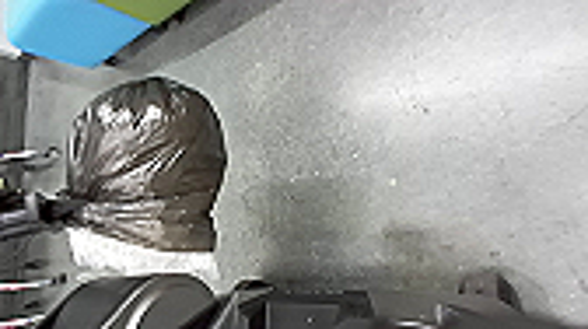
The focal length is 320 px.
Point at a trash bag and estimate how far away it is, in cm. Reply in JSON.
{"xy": [145, 169], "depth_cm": 49.6}
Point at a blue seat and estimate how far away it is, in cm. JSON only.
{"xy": [75, 33], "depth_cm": 126.0}
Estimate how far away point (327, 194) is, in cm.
82.3
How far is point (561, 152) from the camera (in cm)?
55.4
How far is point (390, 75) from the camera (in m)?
0.752
